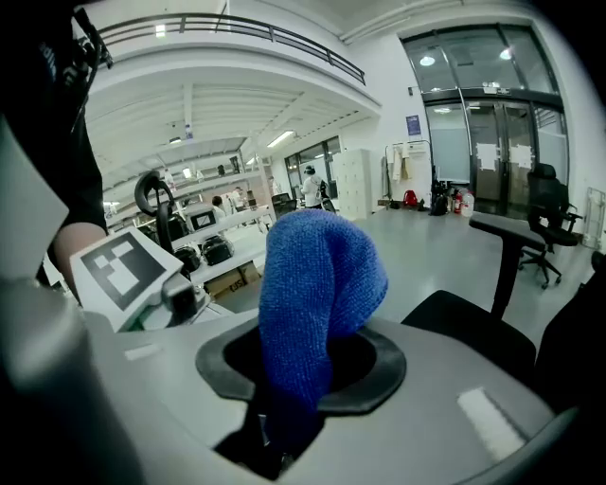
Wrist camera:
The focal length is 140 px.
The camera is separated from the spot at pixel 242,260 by 1.43 meters.
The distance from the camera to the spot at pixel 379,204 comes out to 3.58 meters.
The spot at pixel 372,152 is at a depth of 3.17 meters.
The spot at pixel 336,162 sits 3.72 meters from the camera.
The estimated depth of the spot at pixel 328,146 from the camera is 4.48 meters.
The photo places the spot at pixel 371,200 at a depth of 3.72 meters.
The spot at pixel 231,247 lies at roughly 1.54 meters from the camera.
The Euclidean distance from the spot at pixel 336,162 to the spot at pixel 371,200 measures 1.45 meters.
